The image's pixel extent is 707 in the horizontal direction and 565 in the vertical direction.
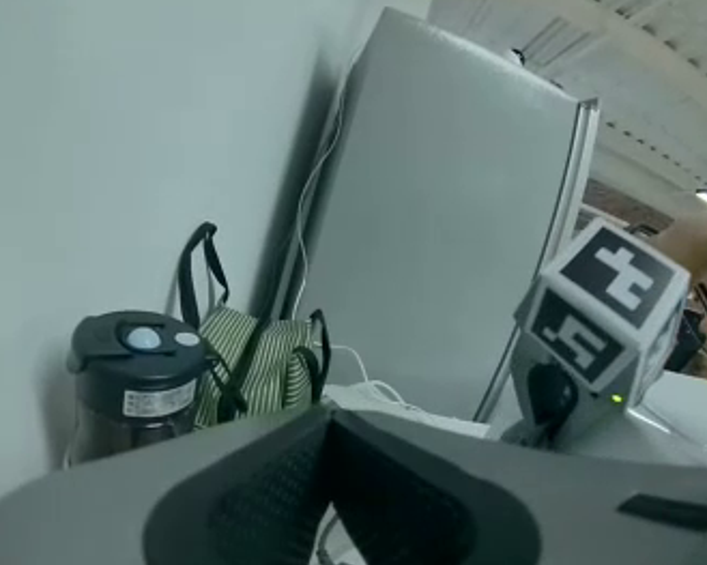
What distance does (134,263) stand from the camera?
261 mm

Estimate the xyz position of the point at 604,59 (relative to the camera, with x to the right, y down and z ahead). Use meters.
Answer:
(2.441, -2.029, 2.232)

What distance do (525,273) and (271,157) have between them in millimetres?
668

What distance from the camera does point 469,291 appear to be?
0.770m

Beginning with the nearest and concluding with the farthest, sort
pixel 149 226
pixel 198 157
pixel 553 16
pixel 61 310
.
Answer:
pixel 61 310, pixel 149 226, pixel 198 157, pixel 553 16

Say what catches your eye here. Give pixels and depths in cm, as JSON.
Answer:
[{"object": "tall grey partition panel", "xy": [450, 233], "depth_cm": 71.9}]

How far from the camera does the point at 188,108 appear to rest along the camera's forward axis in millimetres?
261

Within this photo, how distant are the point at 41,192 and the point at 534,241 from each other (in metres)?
0.894

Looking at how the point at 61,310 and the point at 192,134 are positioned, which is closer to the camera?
the point at 61,310

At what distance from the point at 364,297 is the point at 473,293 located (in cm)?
27.4

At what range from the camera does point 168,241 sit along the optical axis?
0.312 m

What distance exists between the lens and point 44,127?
0.396 ft

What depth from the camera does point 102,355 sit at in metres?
0.145

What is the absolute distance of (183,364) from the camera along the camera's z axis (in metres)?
0.171

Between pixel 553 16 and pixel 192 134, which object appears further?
pixel 553 16

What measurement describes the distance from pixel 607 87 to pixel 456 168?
12.131ft

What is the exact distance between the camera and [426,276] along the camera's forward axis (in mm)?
737

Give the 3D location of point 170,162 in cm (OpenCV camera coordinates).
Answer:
(-17.4, -11.2, 26.7)
